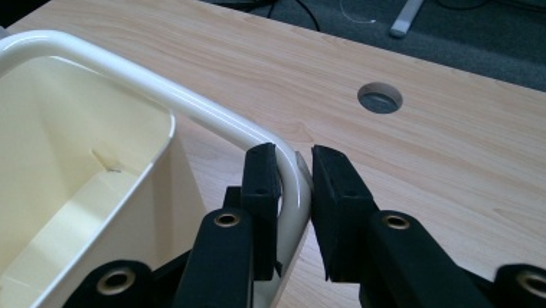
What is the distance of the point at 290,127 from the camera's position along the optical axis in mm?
340

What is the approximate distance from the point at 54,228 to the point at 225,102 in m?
0.208

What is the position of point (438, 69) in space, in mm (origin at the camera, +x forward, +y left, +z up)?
(382, -202, 103)

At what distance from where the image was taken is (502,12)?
4.914 feet

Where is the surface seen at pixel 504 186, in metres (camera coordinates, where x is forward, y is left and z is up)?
(0.292, -0.214, -0.030)

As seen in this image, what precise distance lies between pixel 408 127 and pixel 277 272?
0.967 ft

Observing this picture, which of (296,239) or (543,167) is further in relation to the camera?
(543,167)

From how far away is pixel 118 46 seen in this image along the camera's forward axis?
1.413ft

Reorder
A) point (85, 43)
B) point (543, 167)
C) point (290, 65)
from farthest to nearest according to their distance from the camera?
point (290, 65), point (543, 167), point (85, 43)

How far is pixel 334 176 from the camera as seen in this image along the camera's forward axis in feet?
0.274

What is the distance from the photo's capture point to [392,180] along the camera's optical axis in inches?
11.78

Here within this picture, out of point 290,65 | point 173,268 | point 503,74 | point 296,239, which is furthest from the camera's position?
point 503,74

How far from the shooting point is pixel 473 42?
138.0 cm

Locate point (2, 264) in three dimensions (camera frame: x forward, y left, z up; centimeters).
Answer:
(25.1, 22.2, -9.0)

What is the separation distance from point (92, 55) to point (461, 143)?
1.085 ft

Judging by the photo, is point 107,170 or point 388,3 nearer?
point 107,170

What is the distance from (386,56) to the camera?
397 millimetres

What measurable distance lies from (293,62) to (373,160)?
0.549 feet

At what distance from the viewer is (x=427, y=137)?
1.068 ft

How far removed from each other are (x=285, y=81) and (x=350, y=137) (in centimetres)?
10.9

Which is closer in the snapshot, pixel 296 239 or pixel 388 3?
pixel 296 239

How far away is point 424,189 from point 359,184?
24.6 centimetres

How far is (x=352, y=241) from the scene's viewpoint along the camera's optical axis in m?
0.076
